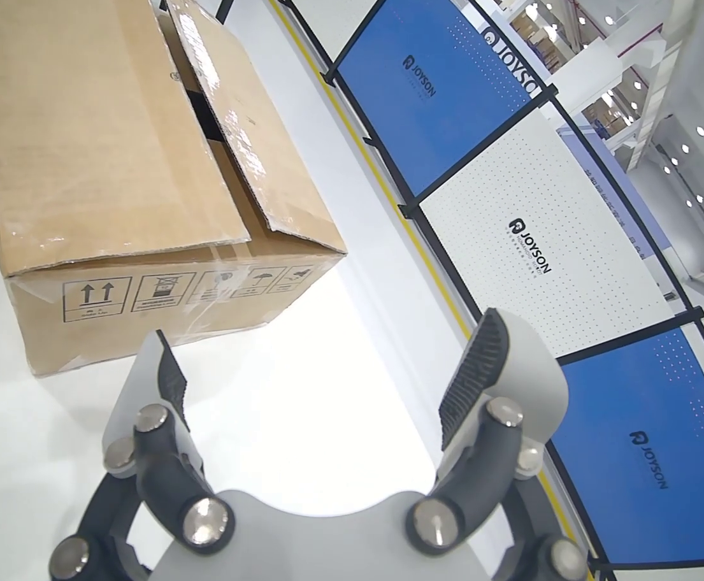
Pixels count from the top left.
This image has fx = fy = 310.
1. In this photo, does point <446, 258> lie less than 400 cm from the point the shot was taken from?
yes
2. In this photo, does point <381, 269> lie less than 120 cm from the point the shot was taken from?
no
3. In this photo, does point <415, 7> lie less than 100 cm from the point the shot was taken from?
no
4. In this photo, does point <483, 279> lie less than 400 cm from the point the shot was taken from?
yes
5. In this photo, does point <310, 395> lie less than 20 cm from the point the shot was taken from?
no
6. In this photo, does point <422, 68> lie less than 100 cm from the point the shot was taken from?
no
